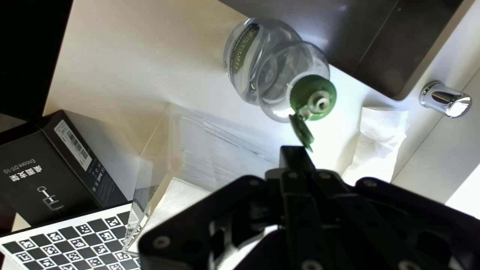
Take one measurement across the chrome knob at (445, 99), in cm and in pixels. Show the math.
Physical size ~ 4.1 cm
Opposite edges: (440, 112), (450, 88)
Size in the image = sqrt((450 - 440)**2 + (112 - 88)**2) = 26 px
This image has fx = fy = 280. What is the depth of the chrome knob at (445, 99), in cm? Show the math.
Depth = focal length * physical size / size in the image = 280 * 4.1 / 26 = 44.2 cm
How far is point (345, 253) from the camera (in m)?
0.084
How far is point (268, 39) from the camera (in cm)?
24.7
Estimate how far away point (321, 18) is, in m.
0.544
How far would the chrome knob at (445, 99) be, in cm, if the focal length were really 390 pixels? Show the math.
Depth = focal length * physical size / size in the image = 390 * 4.1 / 26 = 61.5 cm
